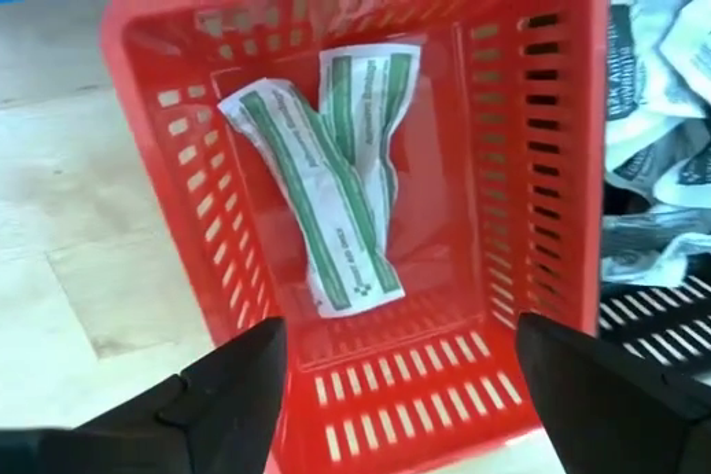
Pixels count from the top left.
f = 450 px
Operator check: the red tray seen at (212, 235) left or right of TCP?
left
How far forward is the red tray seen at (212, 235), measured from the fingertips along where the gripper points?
1.8 centimetres
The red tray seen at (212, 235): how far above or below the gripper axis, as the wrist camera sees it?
up 1.8 centimetres
